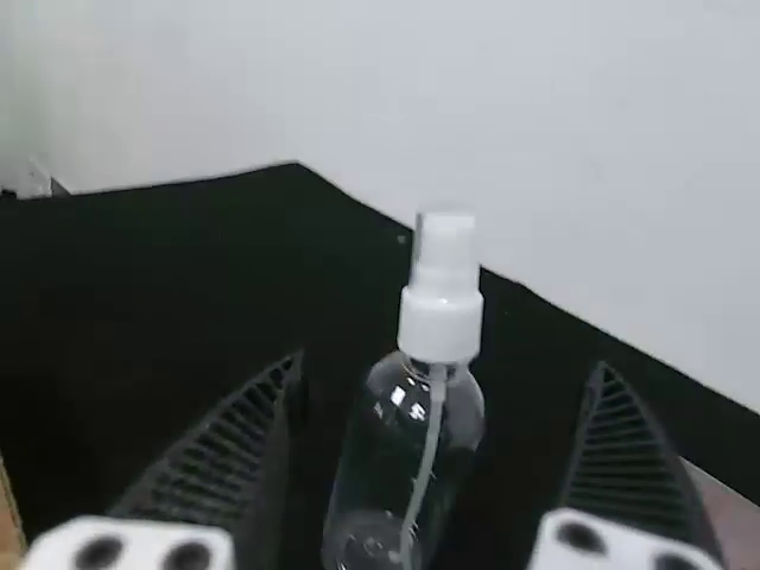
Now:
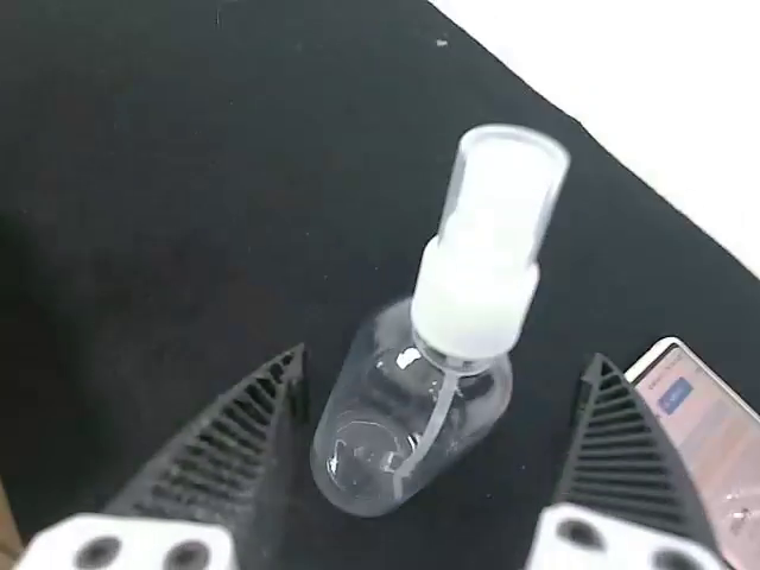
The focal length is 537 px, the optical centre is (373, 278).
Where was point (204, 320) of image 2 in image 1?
hidden
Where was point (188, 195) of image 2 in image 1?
[199, 350]
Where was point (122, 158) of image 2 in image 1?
[143, 327]
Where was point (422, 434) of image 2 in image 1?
[419, 461]
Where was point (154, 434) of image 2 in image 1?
hidden
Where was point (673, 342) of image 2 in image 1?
hidden
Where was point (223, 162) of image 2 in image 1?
[228, 324]
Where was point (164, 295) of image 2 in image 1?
[180, 426]
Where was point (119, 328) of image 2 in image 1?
[140, 456]
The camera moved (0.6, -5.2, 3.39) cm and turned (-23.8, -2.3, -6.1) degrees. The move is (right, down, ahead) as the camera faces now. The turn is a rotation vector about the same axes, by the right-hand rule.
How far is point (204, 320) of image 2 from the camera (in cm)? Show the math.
In image 1: hidden, so can't triangulate
Depth ~ 21.0 cm
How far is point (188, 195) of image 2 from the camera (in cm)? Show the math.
In image 1: (199, 350)
Lens distortion: small
Corrected for the turn = (199, 350) rotated by (23.8, 2.3, 6.1) degrees = (222, 104)
Parallax in y = 104 - 195 = -91 px
Pixels from centre = 104 - 278 = -174 px
Depth = (focal length * move down - pixels from centre * move ahead) / parallax = (537 * (-5.2) - (-174) * 3.39) / (-91) = (-2792.4 - (-589.86)) / (-91) = -2202.54 / (-91) = 24.2 cm
